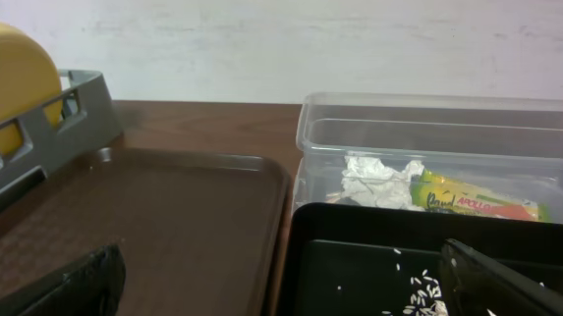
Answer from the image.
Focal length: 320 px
In camera coordinates, the spot at pixel (51, 249) has a depth of 312mm.
Compared with the spot at pixel (443, 205), the spot at pixel (197, 41) is farther from the lens by 251mm.
From the look of it, the spot at pixel (251, 5) is 534mm from the camera.
Looking through the camera, the spot at pixel (463, 219) is about 293mm away.
From the viewpoint of this photo, the spot at pixel (6, 292) is 272mm away.
